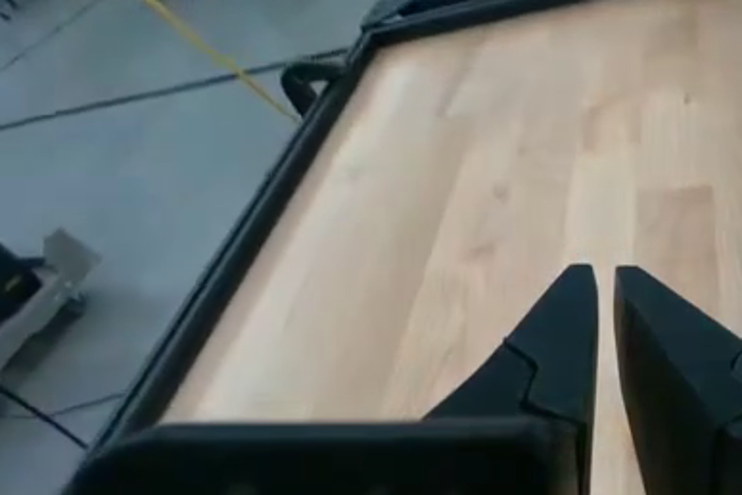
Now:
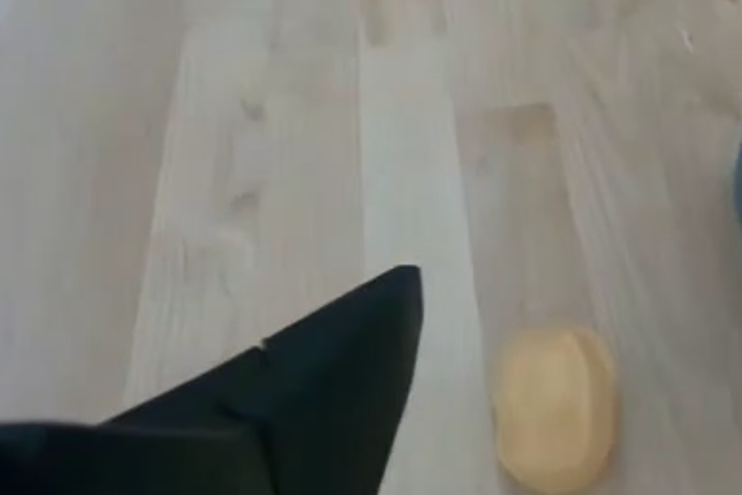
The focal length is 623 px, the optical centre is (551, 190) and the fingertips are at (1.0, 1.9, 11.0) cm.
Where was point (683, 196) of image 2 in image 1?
out of view
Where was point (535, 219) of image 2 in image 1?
[686, 269]
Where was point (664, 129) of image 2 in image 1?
out of view
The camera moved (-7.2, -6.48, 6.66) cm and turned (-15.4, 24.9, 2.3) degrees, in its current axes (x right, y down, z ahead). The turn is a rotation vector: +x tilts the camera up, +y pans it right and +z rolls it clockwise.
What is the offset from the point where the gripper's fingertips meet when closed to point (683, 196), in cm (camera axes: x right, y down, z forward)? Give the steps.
Same point in image 1: out of view, so can't triangulate
Depth ≈ 28.8 cm
Right of the camera = (x − centre x) × depth ÷ focal length = (683 − 551) × 28.8 ÷ 623 = 6.1 cm
Down from the camera = (y − centre y) × depth ÷ focal length = (196 − 190) × 28.8 ÷ 623 = 0.3 cm
From the fingertips = (right, down, depth) − fingertips = (6.1, 0.3, 28.8) − (1.0, 1.9, 11.0) = (5.1, -1.6, 17.8) cm
Between the fingers? no
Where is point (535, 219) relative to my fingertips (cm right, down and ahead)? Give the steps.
Same point in image 1: (686, 269)
Lens distortion: small
With the camera's turn undone = (686, 269) rotated by (15.4, -24.9, -2.3) degrees = (409, 98)
Shift in x = 409 − 535 = -126 px
Pixels from centre = 409 − 551 = -142 px
Depth = (focal length × move right − pixels from centre × move ahead) ÷ shift = (623 × (-7.2) − (-142) × 6.66) ÷ (-126) = (-4485.6 − (-945.72)) ÷ (-126) = -3539.88 ÷ (-126) = 28.1 cm
Right of the camera = (x − centre x) × depth ÷ focal length = (535 − 551) × 28.1 ÷ 623 = -0.7 cm
Down from the camera = (y − centre y) × depth ÷ focal length = (219 − 190) × 28.1 ÷ 623 = 1.3 cm
From the fingertips = (right, down, depth) − fingertips = (-0.7, 1.3, 28.1) − (1.0, 1.9, 11.0) = (-1.7, -0.6, 17.1) cm
Between the fingers? no
